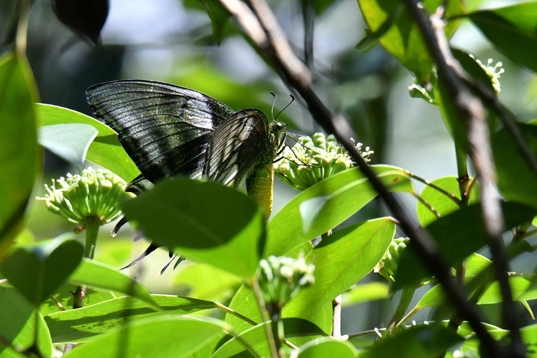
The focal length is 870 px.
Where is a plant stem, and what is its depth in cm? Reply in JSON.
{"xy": [88, 254], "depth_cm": 20.9}
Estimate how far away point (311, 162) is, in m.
0.22
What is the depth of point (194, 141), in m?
0.25
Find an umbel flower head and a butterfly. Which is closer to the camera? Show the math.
Umbel flower head: pixel (315, 160), depth ≈ 22.4 cm
Butterfly: pixel (188, 137), depth ≈ 25.3 cm
Depths: 22.4 < 25.3
Closer to the camera: umbel flower head
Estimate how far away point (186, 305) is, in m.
0.18
